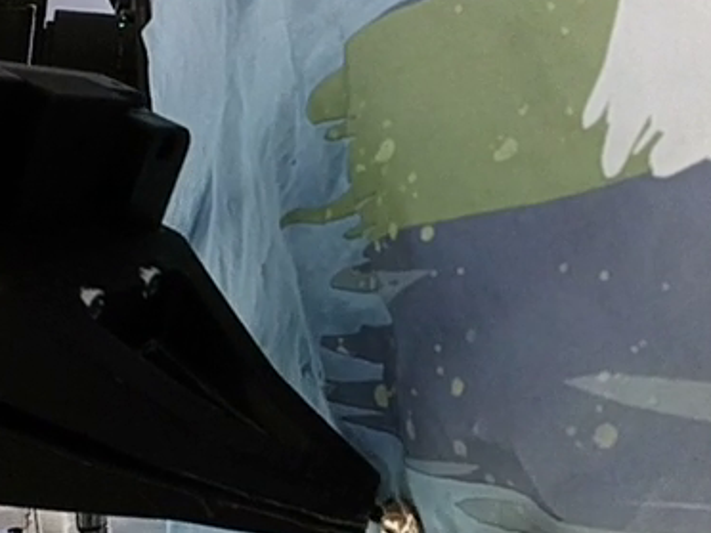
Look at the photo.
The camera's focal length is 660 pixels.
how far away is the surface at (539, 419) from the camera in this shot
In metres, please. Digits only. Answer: 0.089
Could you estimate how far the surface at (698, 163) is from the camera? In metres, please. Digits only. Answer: 0.067
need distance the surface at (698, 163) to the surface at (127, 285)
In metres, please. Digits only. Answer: 0.101
